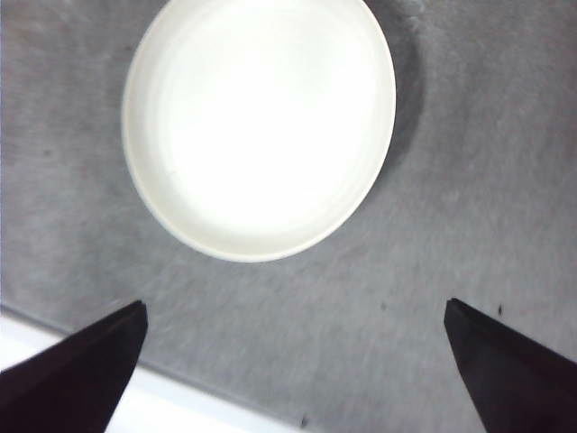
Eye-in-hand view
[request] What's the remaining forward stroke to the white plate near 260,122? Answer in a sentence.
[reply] For the fingertips to be even with the white plate near 260,122, the arm must advance 208 millimeters.
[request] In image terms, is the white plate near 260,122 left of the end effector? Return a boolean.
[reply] True
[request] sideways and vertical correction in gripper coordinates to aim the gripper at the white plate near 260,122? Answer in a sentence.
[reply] In the end effector's frame, pointing the fingers straight at the white plate near 260,122 calls for a shift of 27 millimeters left and 26 millimeters up.
